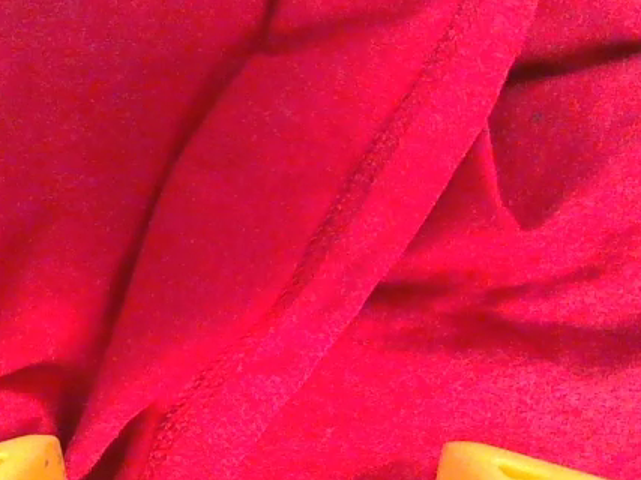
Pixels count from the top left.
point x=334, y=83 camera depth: 0.15 m.
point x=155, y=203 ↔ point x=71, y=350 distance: 0.04 m.
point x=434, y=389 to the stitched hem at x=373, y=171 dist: 0.06 m.
